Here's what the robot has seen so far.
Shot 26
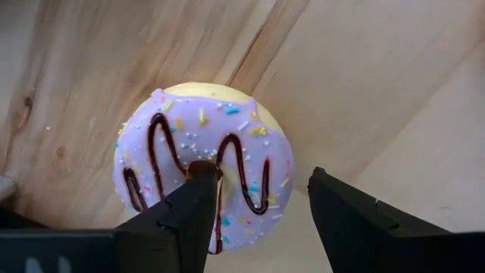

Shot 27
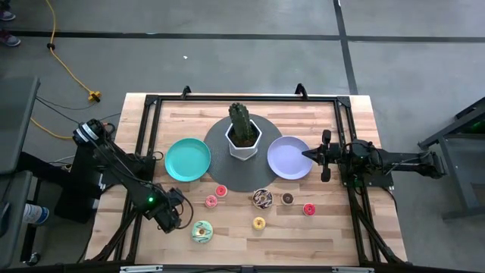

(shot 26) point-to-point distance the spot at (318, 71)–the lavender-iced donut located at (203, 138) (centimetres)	6.9
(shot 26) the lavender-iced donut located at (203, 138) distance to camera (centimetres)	9.6
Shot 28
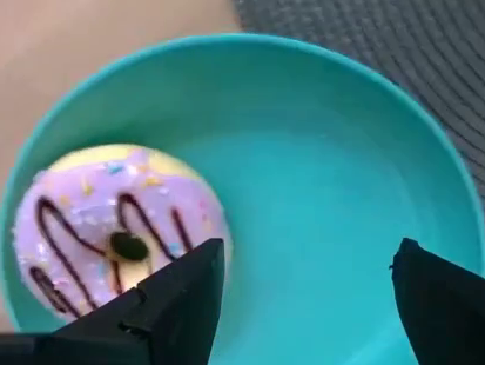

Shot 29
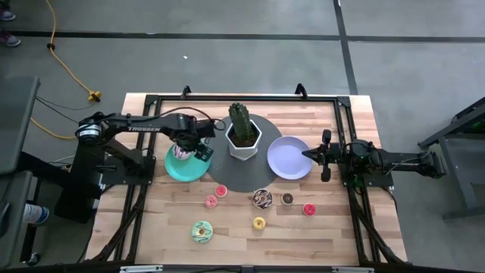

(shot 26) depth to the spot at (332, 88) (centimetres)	12.7
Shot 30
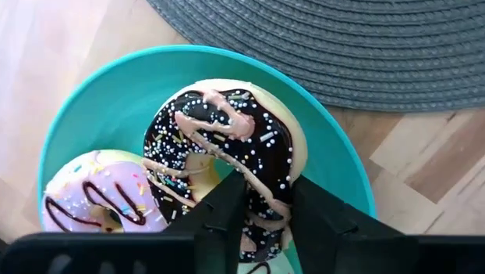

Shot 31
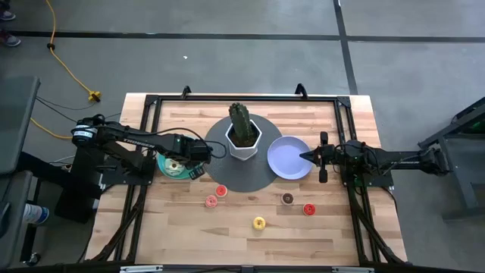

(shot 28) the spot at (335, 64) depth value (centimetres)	14.0
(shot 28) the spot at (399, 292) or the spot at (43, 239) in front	spot at (399, 292)
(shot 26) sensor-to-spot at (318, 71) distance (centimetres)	12.4
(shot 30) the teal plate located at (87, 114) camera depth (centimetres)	14.8
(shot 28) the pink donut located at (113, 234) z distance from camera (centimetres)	13.8
